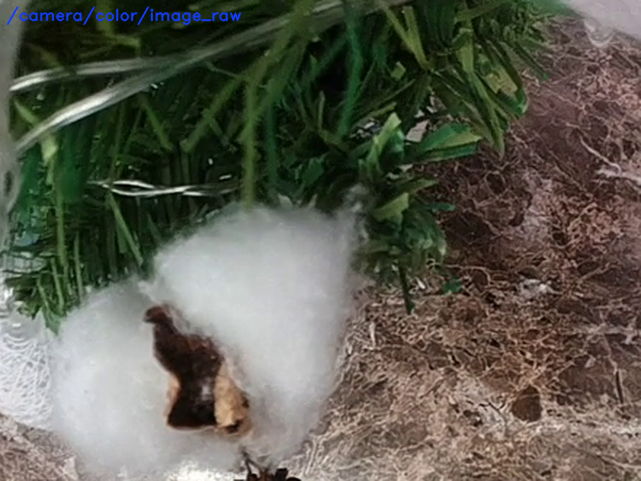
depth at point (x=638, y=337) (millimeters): 211
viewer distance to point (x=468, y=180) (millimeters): 236
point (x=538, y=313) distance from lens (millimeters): 221
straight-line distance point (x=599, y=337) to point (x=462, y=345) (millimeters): 70
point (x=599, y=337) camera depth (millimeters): 214
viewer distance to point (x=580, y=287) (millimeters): 219
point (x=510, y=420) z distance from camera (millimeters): 216
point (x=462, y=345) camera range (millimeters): 226
